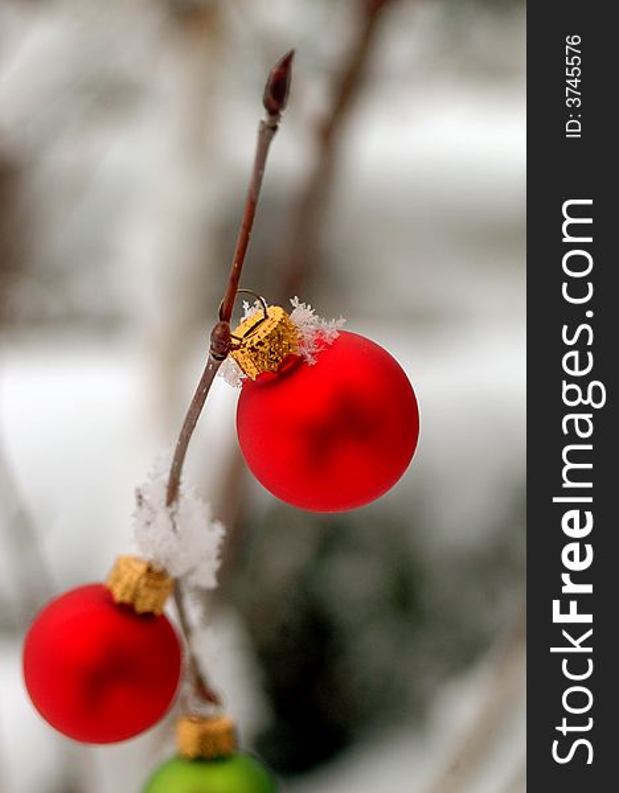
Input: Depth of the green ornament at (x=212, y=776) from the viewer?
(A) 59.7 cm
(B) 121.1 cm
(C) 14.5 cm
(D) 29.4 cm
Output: (D)
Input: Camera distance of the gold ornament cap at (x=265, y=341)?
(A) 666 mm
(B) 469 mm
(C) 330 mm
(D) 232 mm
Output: (D)
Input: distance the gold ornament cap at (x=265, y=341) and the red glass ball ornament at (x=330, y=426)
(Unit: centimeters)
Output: 1.8 cm
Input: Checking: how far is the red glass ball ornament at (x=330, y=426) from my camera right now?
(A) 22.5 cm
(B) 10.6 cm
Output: (A)
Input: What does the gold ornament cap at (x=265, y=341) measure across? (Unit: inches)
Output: 0.4 in
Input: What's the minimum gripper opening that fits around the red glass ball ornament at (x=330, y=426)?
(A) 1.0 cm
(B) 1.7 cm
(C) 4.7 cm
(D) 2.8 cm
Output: (D)
